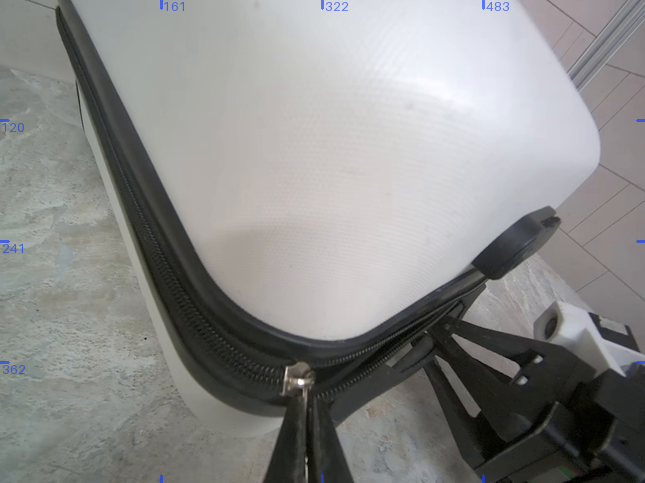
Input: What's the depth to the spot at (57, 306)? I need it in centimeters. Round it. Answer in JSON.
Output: {"answer_cm": 17}
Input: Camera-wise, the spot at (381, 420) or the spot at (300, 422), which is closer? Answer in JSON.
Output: {"answer": "spot at (300, 422)"}
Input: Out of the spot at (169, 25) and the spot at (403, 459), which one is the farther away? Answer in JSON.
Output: {"answer": "spot at (403, 459)"}
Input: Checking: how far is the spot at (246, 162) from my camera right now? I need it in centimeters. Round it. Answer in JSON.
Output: {"answer_cm": 7}
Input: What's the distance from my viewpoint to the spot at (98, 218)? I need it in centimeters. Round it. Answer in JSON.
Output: {"answer_cm": 24}
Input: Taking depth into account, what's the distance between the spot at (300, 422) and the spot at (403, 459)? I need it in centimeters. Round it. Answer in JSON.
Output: {"answer_cm": 18}
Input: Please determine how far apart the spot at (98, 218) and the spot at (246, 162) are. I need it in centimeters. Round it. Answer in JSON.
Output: {"answer_cm": 26}
